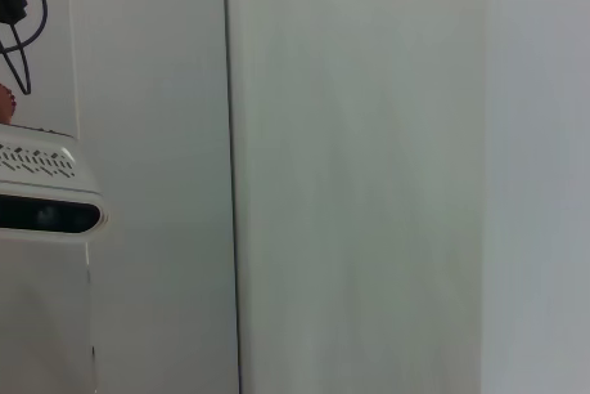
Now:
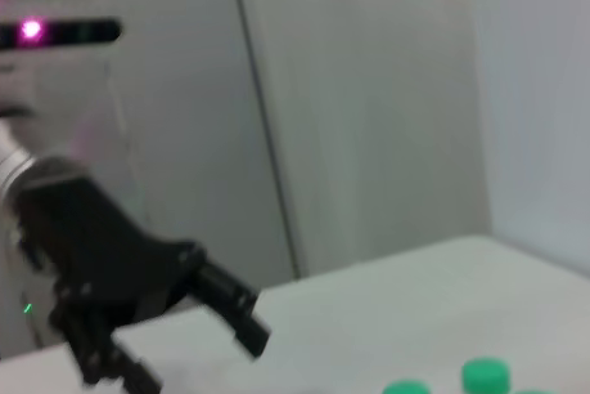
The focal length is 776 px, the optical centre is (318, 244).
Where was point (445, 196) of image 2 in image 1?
[419, 392]
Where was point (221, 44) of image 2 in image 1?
[202, 195]
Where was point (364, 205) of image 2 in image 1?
[327, 384]
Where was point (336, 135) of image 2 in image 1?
[307, 305]
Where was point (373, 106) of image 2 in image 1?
[351, 282]
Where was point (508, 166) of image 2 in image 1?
[507, 385]
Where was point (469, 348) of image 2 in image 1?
out of view
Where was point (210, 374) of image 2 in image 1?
out of view
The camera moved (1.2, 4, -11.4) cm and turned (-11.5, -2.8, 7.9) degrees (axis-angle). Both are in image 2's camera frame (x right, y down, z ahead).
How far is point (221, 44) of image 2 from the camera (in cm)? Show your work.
Match in image 1: (202, 195)
Lens distortion: small
Without the rotation = (202, 195) rotated by (11.5, 2.8, -7.9) degrees = (221, 50)
Disparity in y = 50 - 44 = 6 px, too small to triangulate
Estimated depth ≈ 202.8 cm
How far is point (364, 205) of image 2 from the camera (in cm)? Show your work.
Match in image 1: (327, 384)
Lens distortion: small
Without the rotation = (327, 384) rotated by (11.5, 2.8, -7.9) degrees = (373, 222)
Disparity in y = 222 - 205 = 17 px
Pixels from centre = 222 - 244 = -22 px
Depth = (focal length × move down - pixels from centre × move ahead) / disparity = (776 × 4 - (-22) × (-11.4)) / 17 = (3104 - 250.8) / 17 = 2853.2 / 17 = 167.8 cm
